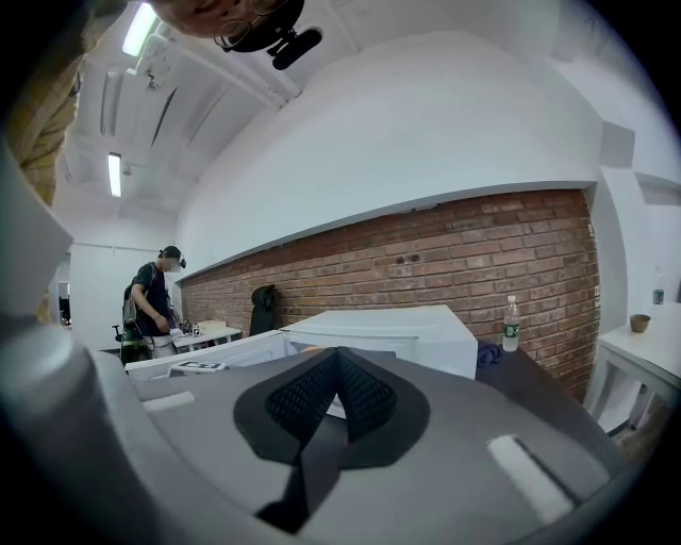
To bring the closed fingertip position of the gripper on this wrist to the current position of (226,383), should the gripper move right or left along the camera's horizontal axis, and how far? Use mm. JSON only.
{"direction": "left", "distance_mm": 42}

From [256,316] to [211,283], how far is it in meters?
1.21

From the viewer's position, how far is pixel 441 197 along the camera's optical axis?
0.56 meters

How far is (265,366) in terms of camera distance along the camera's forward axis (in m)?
0.07

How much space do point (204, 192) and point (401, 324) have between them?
9.286ft

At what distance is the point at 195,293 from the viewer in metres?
2.09

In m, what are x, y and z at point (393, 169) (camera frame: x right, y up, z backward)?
(0.237, 0.442, -0.631)

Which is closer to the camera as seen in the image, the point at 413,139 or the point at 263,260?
the point at 413,139

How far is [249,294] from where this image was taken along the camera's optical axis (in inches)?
50.27

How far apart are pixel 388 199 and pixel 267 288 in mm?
891

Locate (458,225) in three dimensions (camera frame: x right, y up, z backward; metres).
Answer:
(0.533, 0.196, -0.615)

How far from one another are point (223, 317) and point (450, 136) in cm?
236.9

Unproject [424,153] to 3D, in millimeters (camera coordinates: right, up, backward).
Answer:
(368, 503, -566)

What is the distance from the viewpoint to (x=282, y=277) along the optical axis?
1.09 m

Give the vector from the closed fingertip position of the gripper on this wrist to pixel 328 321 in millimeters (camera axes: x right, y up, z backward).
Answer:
(-27, -101, -339)

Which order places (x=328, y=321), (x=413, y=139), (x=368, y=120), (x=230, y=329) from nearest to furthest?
(x=328, y=321), (x=413, y=139), (x=368, y=120), (x=230, y=329)

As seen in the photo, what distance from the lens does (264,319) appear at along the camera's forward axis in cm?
94.9

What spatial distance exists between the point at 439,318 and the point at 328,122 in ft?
3.90

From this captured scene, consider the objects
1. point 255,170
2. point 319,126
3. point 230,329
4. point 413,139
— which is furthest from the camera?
point 230,329

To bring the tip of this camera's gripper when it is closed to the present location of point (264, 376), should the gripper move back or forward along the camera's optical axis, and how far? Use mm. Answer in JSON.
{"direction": "back", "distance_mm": 44}

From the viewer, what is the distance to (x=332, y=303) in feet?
2.95

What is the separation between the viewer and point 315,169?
0.83 metres

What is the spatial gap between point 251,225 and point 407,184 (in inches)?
41.92

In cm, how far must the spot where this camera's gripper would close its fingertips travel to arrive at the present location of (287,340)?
35.0

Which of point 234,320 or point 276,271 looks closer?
point 276,271

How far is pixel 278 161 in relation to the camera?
1.00 metres

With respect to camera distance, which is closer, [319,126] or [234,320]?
[319,126]
